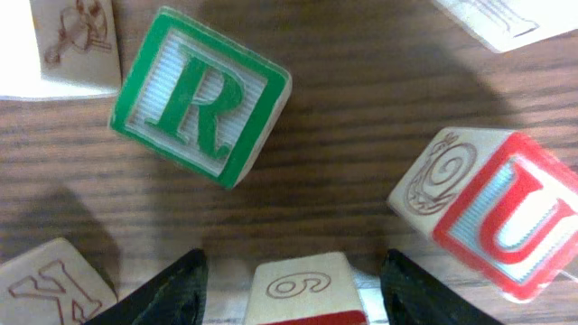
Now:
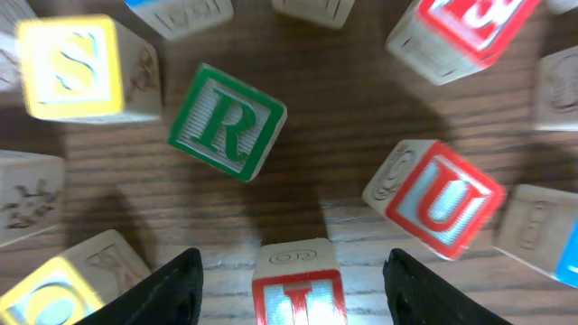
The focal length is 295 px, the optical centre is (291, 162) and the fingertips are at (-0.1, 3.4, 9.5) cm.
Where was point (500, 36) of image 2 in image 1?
out of view
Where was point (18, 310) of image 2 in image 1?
out of view
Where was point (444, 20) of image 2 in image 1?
out of view
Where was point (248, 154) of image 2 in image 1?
[233, 147]
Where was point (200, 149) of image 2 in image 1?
[160, 138]
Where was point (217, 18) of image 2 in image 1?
out of view
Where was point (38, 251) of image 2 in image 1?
out of view
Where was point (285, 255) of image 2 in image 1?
[288, 283]
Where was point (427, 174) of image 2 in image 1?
[497, 181]
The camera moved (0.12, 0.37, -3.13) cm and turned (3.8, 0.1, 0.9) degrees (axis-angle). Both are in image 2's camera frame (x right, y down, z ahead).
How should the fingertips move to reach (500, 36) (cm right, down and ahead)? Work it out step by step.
In image 1: out of view, so can't triangulate
Estimated depth ≈ 9.1 cm
Right of the camera = (x − centre x) × depth / focal length = (500 − 291) × 9.1 / 295 = 6.4 cm
Down from the camera = (y − centre y) × depth / focal length = (36 − 162) × 9.1 / 295 = -3.9 cm
Offset = (right, down, depth) − fingertips = (6.4, -3.9, 9.1) − (-0.1, 3.4, 9.5) = (6.5, -7.3, -0.4) cm
Is that point where the fingertips would close? no
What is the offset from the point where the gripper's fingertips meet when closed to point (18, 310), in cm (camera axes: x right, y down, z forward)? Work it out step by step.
In image 1: out of view, so can't triangulate
Estimated depth ≈ 9.7 cm
Right of the camera = (x − centre x) × depth / focal length = (18 − 291) × 9.7 / 295 = -9.0 cm
Down from the camera = (y − centre y) × depth / focal length = (310 − 162) × 9.7 / 295 = 4.9 cm
Offset = (right, down, depth) − fingertips = (-9.0, 4.9, 9.7) − (-0.1, 3.4, 9.5) = (-8.9, 1.5, 0.2) cm
Is that point where the fingertips would close? no
